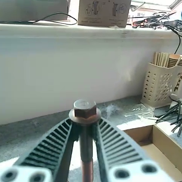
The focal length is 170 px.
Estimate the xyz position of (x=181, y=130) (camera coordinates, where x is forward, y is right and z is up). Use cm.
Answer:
(51.4, 27.1, -11.7)

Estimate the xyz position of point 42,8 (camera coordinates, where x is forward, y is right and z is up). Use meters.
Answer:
(0.419, -0.117, 0.203)

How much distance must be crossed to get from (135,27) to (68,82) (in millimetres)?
311

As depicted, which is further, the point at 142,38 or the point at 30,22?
the point at 142,38

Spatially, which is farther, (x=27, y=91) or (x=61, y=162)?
(x=27, y=91)

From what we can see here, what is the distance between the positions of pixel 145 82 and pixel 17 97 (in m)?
0.442

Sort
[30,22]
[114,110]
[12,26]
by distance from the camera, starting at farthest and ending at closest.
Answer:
1. [114,110]
2. [30,22]
3. [12,26]

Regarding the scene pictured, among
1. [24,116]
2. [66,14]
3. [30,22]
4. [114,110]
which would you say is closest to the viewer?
[30,22]

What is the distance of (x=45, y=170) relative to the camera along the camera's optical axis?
0.077 m

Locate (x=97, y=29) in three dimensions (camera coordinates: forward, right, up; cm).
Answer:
(49.0, 1.9, 17.5)

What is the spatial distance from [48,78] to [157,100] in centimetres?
39.2

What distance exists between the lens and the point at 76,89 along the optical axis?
1.837 feet

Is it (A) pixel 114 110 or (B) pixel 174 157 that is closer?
(B) pixel 174 157

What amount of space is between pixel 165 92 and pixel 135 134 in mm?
281

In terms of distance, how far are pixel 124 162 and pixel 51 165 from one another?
0.037m

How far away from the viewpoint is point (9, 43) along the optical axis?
16.31 inches

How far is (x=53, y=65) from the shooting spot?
19.34 inches

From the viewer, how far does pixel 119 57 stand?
59.8 cm

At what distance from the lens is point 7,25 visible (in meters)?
0.375

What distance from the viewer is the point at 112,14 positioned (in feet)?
1.809

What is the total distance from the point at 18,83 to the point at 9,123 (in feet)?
0.396

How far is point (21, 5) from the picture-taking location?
1.292ft

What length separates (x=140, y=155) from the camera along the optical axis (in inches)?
3.41
